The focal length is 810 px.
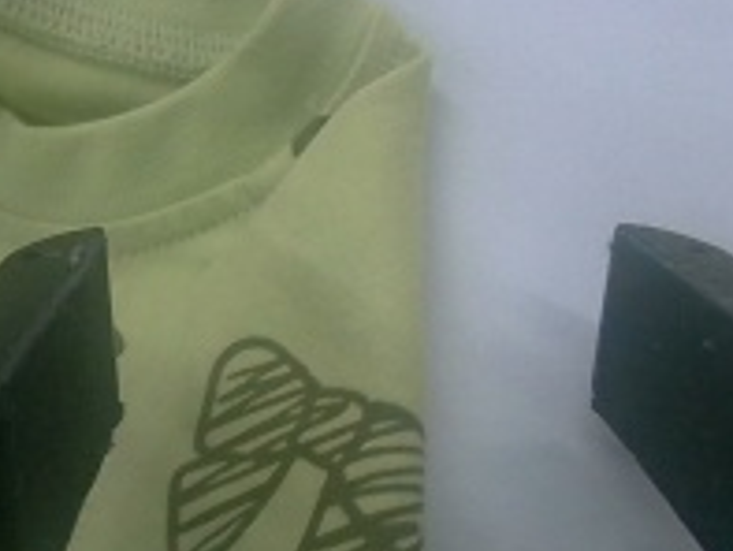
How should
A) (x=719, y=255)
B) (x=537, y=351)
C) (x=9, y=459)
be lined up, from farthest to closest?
(x=537, y=351), (x=719, y=255), (x=9, y=459)

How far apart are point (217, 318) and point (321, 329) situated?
15 mm

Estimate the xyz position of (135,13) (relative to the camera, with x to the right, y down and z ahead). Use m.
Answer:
(-0.034, -0.038, 0.117)

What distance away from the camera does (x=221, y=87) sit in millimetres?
117

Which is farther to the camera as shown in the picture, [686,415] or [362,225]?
[362,225]

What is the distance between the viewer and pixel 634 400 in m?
0.091

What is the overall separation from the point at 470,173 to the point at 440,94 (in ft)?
0.056

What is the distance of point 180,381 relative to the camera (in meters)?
0.101

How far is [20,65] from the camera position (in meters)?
0.117

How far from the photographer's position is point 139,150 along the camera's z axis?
0.120 metres

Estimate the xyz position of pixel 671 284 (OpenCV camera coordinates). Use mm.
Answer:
(30, 1, 84)

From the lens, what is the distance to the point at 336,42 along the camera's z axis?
12.1 centimetres

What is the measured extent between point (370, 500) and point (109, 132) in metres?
0.067

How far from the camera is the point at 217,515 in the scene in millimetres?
100

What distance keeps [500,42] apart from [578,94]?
0.058ft

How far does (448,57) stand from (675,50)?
3.7 cm

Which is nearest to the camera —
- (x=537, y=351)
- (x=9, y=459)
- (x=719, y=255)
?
(x=9, y=459)

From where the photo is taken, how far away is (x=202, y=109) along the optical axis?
0.118 meters

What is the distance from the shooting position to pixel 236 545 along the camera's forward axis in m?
0.097

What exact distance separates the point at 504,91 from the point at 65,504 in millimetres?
99

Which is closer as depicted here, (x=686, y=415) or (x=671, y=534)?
(x=686, y=415)

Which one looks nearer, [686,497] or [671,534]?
[686,497]

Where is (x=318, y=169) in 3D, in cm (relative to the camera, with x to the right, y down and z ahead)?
(-0.7, -1.5, 11.4)
